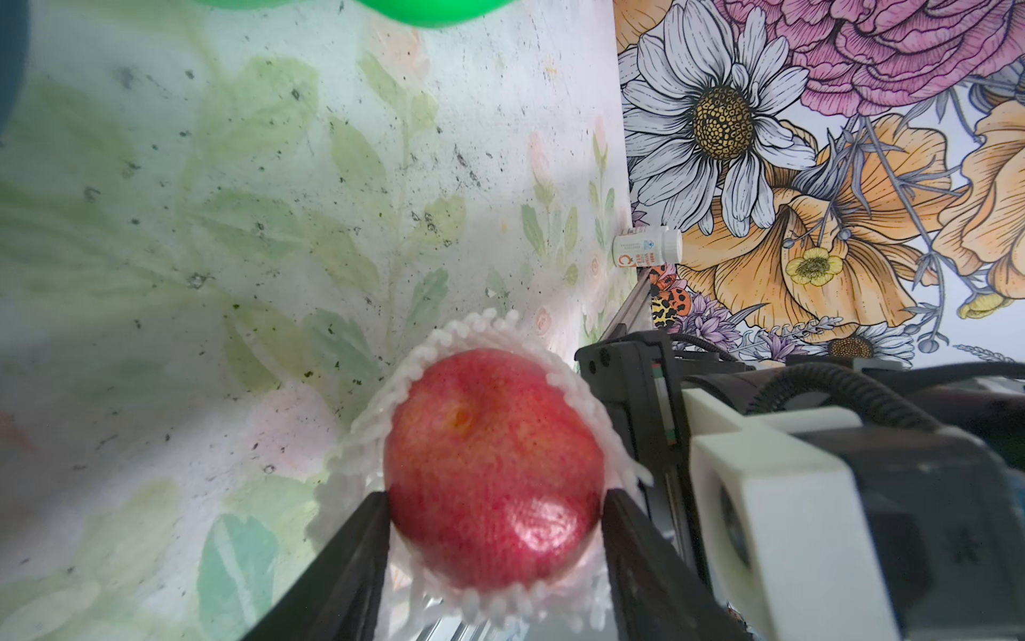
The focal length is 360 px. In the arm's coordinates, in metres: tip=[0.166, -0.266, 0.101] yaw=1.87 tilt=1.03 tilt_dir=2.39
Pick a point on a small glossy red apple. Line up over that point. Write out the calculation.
Small glossy red apple: at (494, 471)
Spot straight below the gripper: (502, 513)
Error right in the image ≈ -0.011 m
Error up in the image ≈ 0.016 m
Image right, in the arm's axes = (cos(yaw), sin(yaw)) = (cos(1.87), sin(1.87)) = (-0.295, 0.956)
Image up, in the arm's axes = (-sin(yaw), cos(yaw)) = (-0.956, -0.295)
Move = error right × image right + error up × image up = -0.011 × (-0.295, 0.956) + 0.016 × (-0.956, -0.295) = (-0.012, -0.015) m
Goal = tip + move = (0.166, -0.266) + (-0.012, -0.015) = (0.154, -0.281) m
Length of the move = √((-0.012)² + (-0.015)²) = 0.019 m
Lined up already (within 0.02 m)? 0.019 < 0.02, so yes
